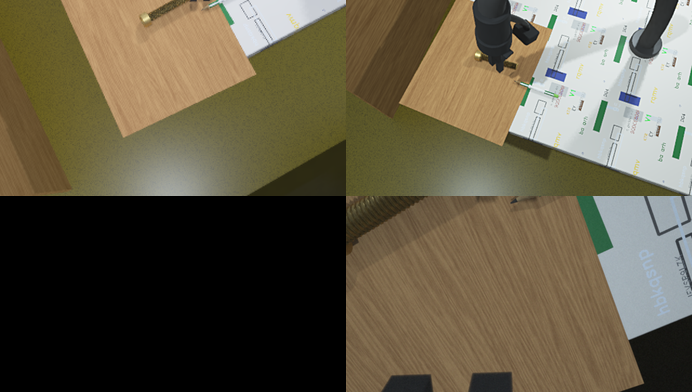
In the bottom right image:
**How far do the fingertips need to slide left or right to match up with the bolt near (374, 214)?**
My estimate is 70mm left.

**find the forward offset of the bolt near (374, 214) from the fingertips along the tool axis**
123mm along the approach axis.

